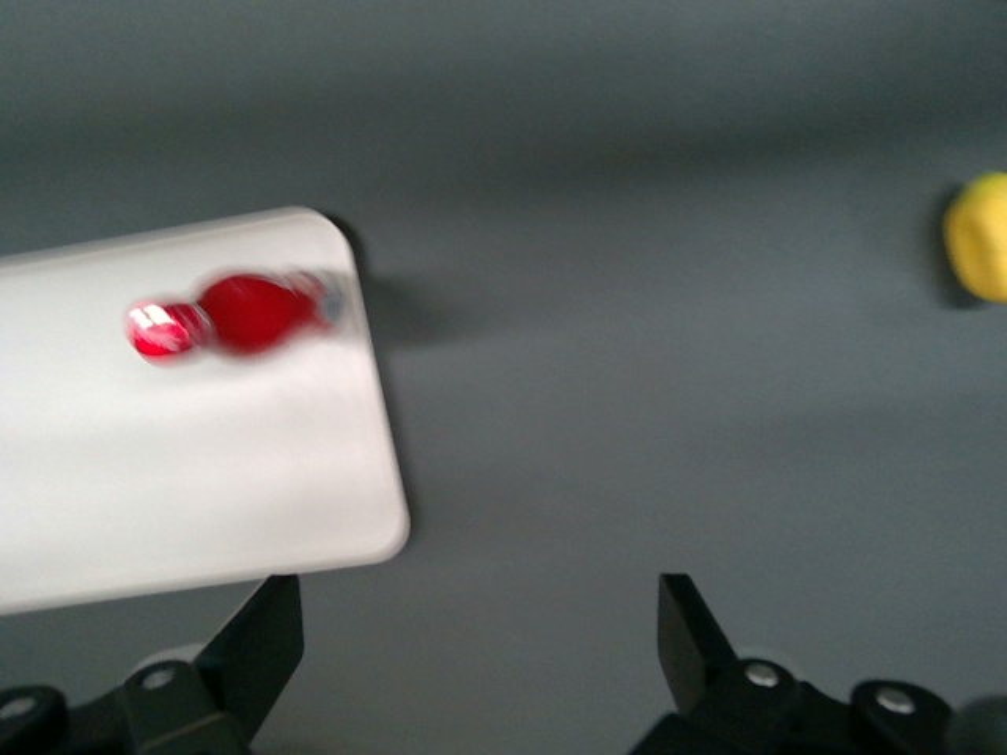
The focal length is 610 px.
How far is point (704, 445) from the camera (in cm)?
44.9
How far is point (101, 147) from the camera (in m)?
0.414
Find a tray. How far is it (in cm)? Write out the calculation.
Location: (189, 472)
Edges: (159, 234), (208, 586)
Apparent size = √((208 - 159)² + (586 - 234)²) = 355 px
Actual size ≈ 27.1 cm
Distance = focal length × actual size / apparent size = 610 × 27.1 / 355 = 46.6 cm
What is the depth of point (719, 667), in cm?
10.2
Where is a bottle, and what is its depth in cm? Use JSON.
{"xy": [252, 312], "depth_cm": 29.2}
